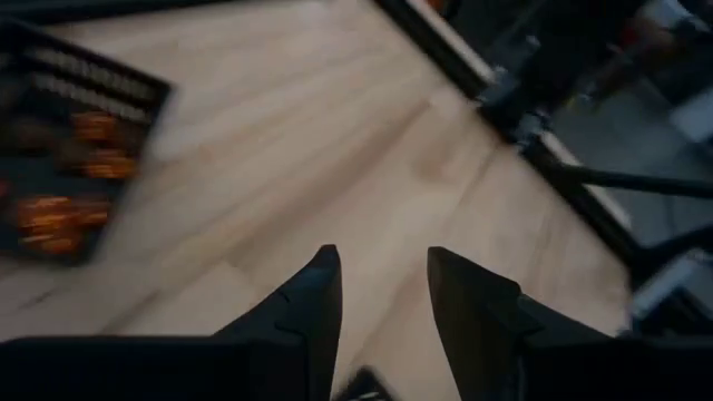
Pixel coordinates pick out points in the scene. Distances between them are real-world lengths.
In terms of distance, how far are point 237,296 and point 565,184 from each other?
624 mm

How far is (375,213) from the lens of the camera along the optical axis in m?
0.405

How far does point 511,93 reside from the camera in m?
0.650

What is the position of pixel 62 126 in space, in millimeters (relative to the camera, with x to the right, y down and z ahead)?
(-224, -59, 270)

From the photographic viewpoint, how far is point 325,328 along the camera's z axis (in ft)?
0.249

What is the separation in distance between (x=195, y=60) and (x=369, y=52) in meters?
0.290

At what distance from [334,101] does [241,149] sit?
16.4 centimetres

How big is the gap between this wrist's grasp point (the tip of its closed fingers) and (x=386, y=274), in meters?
0.265

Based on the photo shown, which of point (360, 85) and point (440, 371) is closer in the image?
point (440, 371)

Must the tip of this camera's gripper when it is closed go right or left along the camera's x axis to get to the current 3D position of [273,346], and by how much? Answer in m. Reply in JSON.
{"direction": "left", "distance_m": 0.021}

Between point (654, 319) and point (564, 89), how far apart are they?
0.444 metres

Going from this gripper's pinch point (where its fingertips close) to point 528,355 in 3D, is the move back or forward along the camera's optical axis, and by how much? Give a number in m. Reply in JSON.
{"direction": "back", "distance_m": 0.053}

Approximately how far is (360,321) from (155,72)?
0.307m

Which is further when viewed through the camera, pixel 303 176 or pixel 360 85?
pixel 360 85

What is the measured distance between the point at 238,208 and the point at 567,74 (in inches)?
20.81

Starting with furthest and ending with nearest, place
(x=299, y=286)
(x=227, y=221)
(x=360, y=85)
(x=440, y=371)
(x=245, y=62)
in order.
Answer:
(x=360, y=85)
(x=245, y=62)
(x=440, y=371)
(x=227, y=221)
(x=299, y=286)

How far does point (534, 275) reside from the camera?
1.649ft

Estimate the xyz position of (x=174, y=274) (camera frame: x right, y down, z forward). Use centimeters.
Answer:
(-13.7, 5.2, 26.6)

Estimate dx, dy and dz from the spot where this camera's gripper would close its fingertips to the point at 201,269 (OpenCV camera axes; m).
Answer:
(-0.132, 0.031, 0.168)

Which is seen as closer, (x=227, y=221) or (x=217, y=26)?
(x=227, y=221)

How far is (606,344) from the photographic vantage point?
4.2 centimetres

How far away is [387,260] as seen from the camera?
0.379 m

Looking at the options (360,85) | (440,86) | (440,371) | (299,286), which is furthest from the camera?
(440,86)

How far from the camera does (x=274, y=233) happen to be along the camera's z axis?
1.071ft

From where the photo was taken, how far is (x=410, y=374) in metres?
0.325

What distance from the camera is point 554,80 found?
56.8 cm

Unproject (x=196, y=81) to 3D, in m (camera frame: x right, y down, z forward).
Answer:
(-0.166, -0.125, 0.367)
